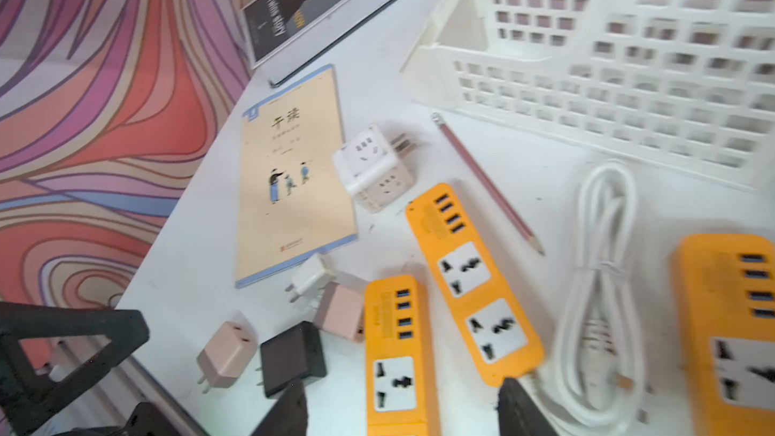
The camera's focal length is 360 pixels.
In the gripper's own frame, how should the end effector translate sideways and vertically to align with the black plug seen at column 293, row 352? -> left: 103 mm, then down: 177 mm
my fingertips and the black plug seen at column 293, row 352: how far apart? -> 266 mm
